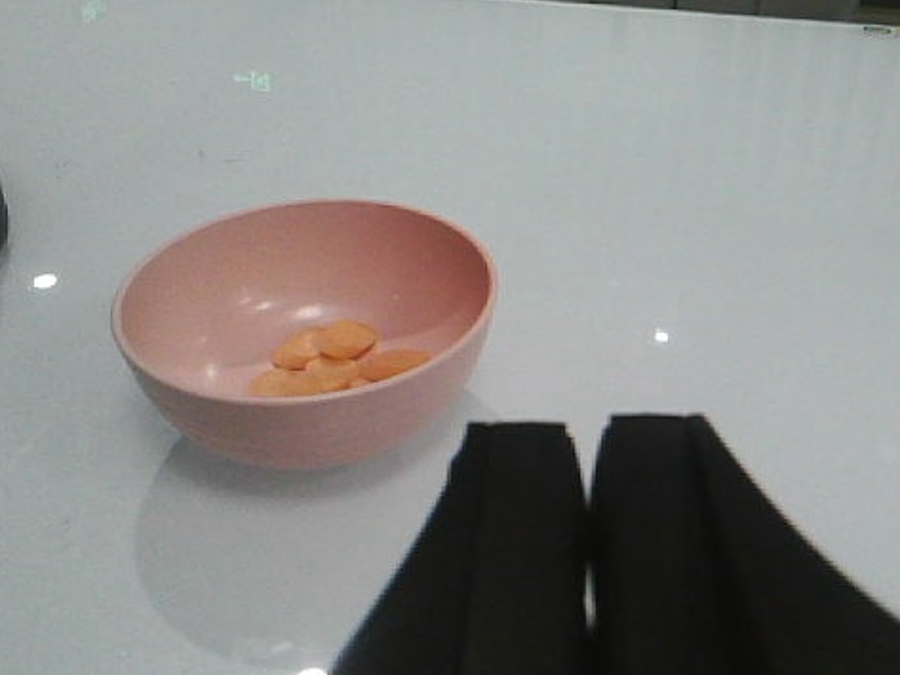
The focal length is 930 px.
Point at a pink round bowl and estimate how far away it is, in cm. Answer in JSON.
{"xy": [200, 320], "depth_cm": 37.0}
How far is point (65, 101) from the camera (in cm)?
62.2
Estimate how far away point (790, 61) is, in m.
0.77
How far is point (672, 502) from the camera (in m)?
0.10
